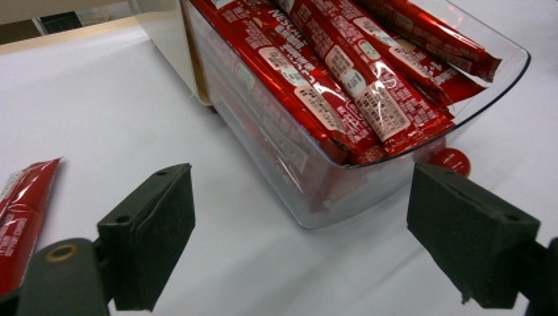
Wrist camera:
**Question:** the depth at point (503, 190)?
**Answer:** 155 mm.

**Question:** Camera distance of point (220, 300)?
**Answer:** 117 mm.

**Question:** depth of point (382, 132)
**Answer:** 119 mm.

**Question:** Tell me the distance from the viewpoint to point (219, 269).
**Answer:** 125 mm.

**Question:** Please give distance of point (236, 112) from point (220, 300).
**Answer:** 86 mm.

